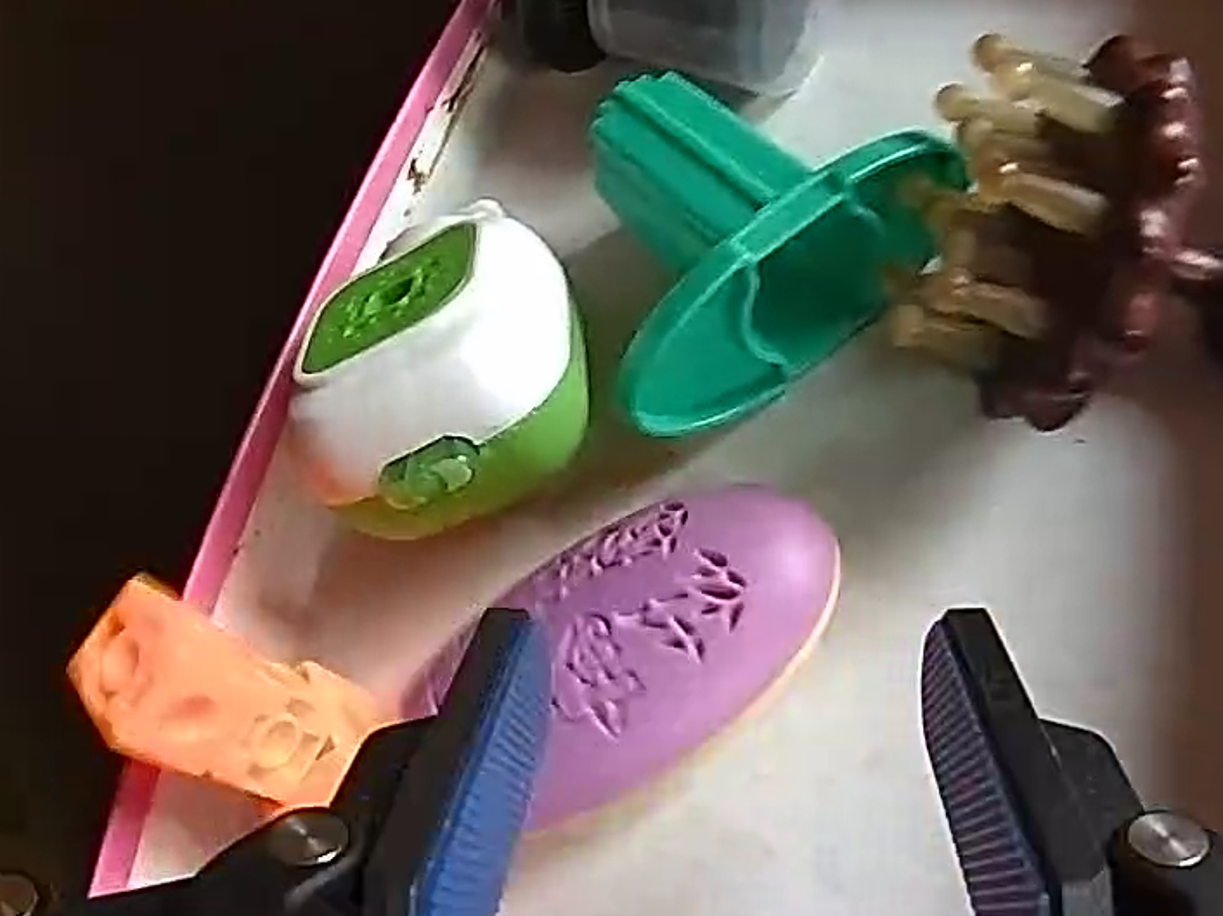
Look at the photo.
Operator: If the brown wooden pegged massager is to end up where the teal plastic reel is now, must it go left or right in the camera view?
Robot: left
Operator: If the teal plastic reel were moved halfway toward the brown wooden pegged massager, would it then be right of the brown wooden pegged massager in the camera's view?
Robot: no
